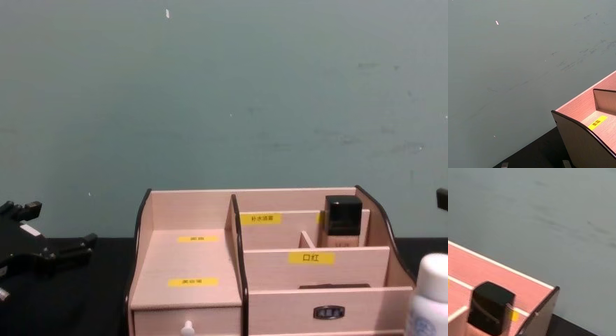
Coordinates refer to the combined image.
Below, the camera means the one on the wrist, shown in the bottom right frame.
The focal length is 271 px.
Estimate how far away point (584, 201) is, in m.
0.448
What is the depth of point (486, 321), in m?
0.264
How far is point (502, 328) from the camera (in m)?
0.273
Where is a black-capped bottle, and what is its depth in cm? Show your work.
Location: (488, 312)
Endpoints: (468, 317), (509, 324)
Size in pixels = sqrt((509 - 468)^2 + (324 - 317)^2) = 42 px
Actual size: about 4.2 cm
Distance from the camera = focal length * actual size / size in pixels = 271 * 4.2 / 42 = 27.1 cm
